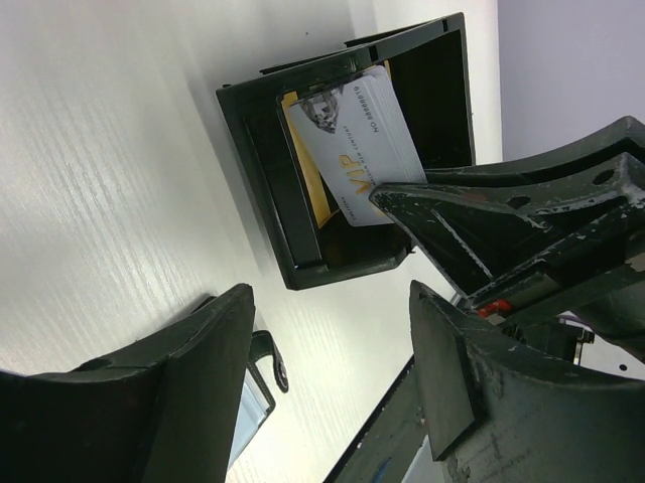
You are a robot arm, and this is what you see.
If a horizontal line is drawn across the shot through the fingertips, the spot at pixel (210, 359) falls below it.
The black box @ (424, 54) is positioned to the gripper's right.
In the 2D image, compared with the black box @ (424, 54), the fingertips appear lower.
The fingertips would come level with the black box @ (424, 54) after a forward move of 21.5 cm.
